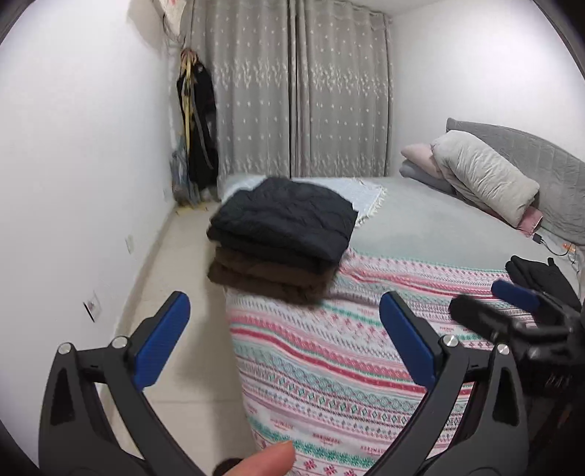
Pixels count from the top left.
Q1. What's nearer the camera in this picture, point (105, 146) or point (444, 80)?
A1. point (105, 146)

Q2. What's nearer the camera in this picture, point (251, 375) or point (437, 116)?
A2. point (251, 375)

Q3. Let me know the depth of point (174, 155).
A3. around 1.93 m

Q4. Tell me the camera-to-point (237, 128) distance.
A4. around 2.12 m

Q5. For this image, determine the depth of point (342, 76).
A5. around 2.19 m

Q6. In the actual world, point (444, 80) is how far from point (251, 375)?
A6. around 3.11 m

